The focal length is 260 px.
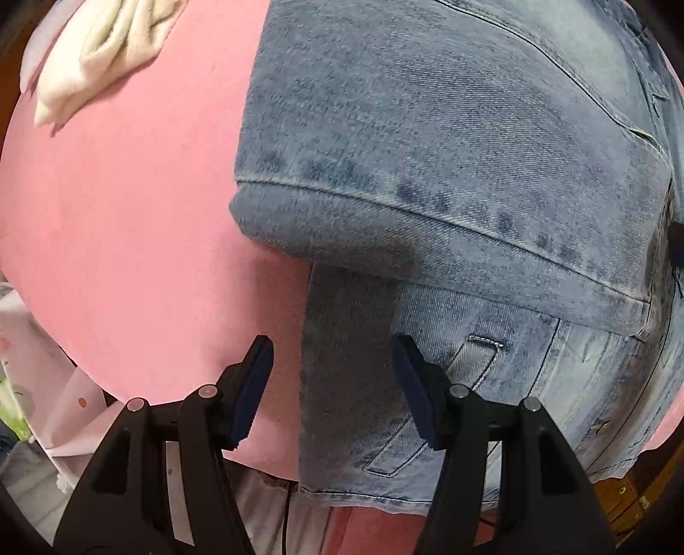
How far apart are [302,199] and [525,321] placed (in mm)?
136

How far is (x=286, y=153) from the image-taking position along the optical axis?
10.9 cm

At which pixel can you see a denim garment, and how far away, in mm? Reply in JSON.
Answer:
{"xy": [449, 150], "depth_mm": 101}

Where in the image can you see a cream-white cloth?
[94, 56]

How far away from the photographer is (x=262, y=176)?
0.367ft

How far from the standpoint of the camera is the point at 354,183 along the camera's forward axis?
0.11m

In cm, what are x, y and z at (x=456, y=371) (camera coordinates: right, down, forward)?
(6.5, 5.6, 13.0)

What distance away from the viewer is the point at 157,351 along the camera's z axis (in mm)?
141

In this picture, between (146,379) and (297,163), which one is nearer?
(297,163)

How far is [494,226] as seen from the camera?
0.11 meters

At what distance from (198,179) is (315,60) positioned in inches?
3.32

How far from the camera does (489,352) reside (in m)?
0.13

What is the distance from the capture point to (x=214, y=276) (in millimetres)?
125

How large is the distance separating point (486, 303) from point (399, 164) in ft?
0.27

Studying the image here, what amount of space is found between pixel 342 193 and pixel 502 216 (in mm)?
77

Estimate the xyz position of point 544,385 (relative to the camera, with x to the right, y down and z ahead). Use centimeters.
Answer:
(13.9, 7.7, 12.6)

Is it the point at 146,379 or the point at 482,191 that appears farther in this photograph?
the point at 146,379

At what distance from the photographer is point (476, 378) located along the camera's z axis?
13.2cm
